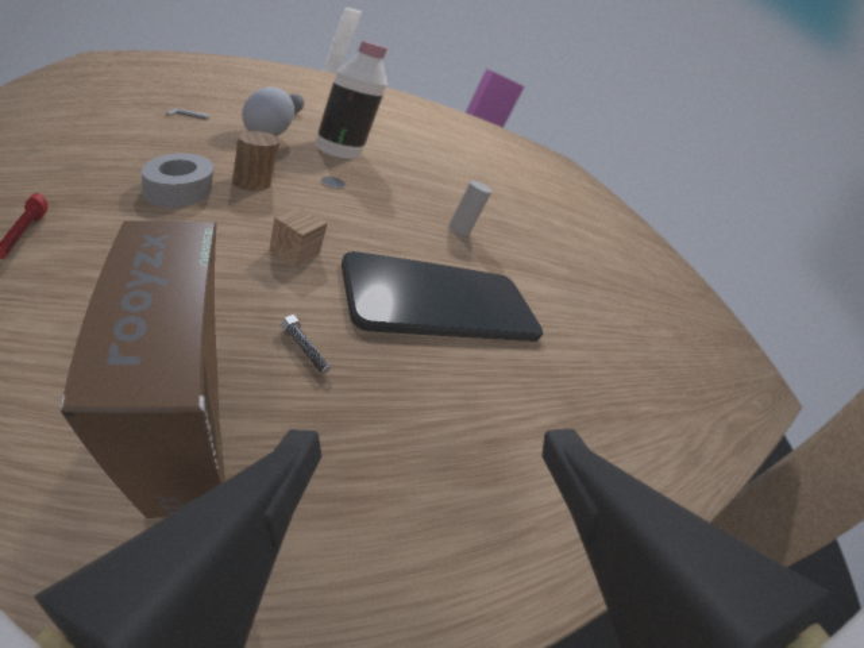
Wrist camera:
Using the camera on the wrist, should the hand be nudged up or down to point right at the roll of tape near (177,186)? up
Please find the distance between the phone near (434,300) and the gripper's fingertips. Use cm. about 16.0 centimetres
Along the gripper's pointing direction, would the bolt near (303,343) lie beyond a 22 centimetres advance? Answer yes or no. no
